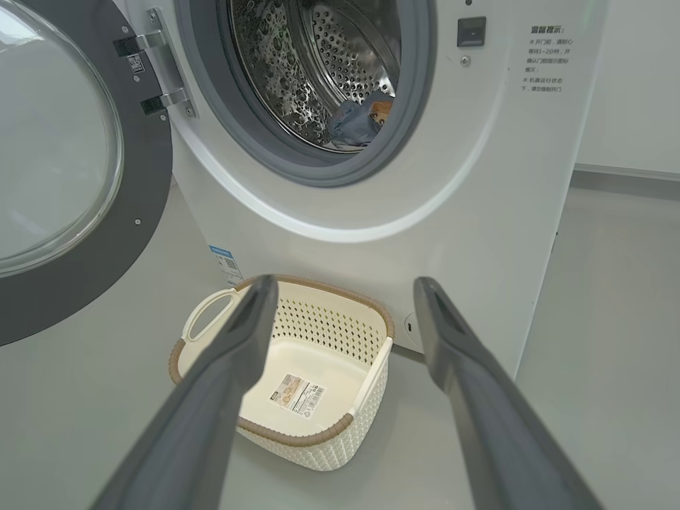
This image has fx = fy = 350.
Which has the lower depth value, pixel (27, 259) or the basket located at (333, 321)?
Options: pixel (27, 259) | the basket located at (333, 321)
pixel (27, 259)
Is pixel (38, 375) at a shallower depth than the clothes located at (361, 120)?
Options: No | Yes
No
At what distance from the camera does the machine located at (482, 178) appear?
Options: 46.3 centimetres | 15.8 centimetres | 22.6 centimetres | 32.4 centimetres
32.4 centimetres
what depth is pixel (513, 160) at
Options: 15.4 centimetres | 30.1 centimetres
30.1 centimetres
